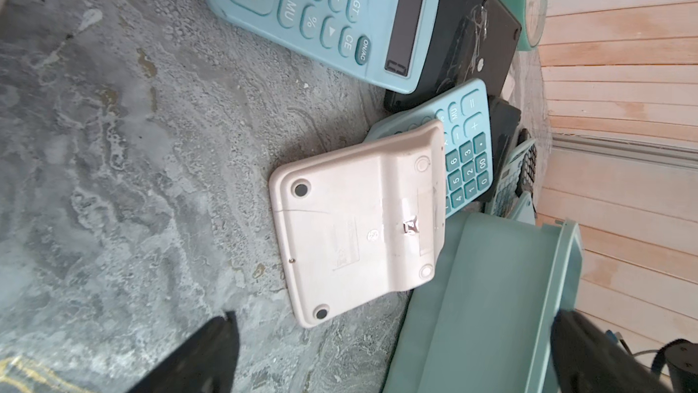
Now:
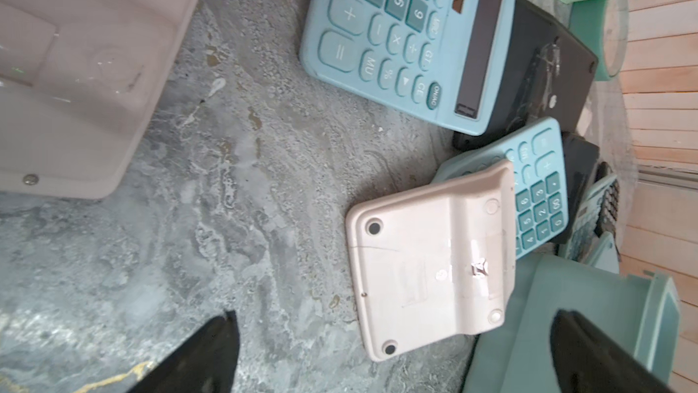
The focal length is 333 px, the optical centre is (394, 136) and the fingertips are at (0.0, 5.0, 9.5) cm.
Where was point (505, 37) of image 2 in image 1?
out of view
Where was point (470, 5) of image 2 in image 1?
out of view
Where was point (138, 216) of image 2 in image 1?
out of view
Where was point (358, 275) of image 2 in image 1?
[285, 241]
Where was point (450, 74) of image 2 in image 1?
[380, 29]
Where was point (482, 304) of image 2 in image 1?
[413, 261]
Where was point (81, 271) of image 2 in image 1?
out of view
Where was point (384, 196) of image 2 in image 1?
[312, 157]
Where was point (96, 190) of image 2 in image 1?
out of view
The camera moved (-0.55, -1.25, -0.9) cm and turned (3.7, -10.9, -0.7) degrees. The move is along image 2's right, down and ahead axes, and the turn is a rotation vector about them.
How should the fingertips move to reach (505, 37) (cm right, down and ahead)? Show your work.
Same point in image 1: out of view, so can't triangulate
Estimated depth ≈ 25.0 cm
Right of the camera ≈ 8.4 cm
Down from the camera ≈ -7.0 cm
Offset = (right, down, depth) − fingertips = (8.4, -7.0, 25.0) − (0.0, 5.0, 9.5) = (8.4, -12.0, 15.5) cm
Is that point where the fingertips would close? no
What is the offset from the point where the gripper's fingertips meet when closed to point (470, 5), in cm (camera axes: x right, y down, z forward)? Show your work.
Same point in image 1: out of view, so can't triangulate
Estimated depth ≈ 24.4 cm
Right of the camera ≈ 5.6 cm
Down from the camera ≈ -9.0 cm
Offset = (right, down, depth) − fingertips = (5.6, -9.0, 24.4) − (0.0, 5.0, 9.5) = (5.6, -14.0, 14.9) cm
Is that point where the fingertips would close? no
